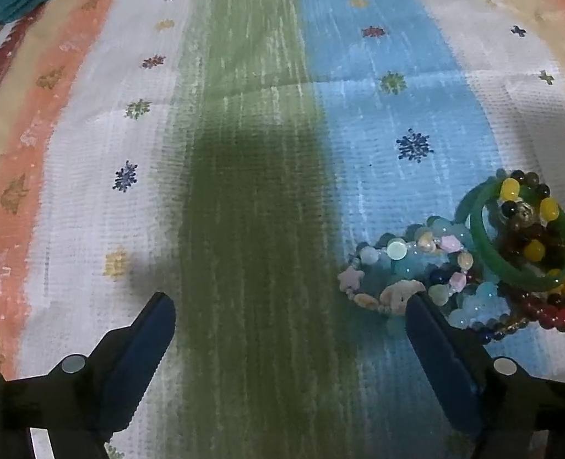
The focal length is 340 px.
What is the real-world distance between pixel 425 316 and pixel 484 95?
0.188 meters

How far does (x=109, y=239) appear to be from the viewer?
0.193 metres

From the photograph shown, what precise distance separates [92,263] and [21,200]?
0.108 m

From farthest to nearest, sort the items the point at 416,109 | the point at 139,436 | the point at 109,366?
1. the point at 416,109
2. the point at 139,436
3. the point at 109,366

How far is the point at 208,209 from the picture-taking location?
192mm

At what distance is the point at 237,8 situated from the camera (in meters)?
0.264

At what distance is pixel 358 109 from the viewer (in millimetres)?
208

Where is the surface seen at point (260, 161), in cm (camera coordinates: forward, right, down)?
(20.3, -1.4, -4.1)

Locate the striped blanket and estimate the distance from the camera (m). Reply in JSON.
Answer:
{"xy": [251, 77], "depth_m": 0.229}

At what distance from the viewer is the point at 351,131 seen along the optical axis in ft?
0.666

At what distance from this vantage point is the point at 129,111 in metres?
0.229

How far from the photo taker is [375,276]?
0.170 meters

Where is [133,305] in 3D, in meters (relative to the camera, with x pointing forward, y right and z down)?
(0.175, -0.084, 0.044)

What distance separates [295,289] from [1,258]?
0.760 ft

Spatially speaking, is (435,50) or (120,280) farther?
(435,50)

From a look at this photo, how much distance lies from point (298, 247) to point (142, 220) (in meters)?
0.096

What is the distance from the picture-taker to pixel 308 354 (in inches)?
6.21

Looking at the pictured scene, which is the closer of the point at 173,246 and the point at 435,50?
the point at 173,246
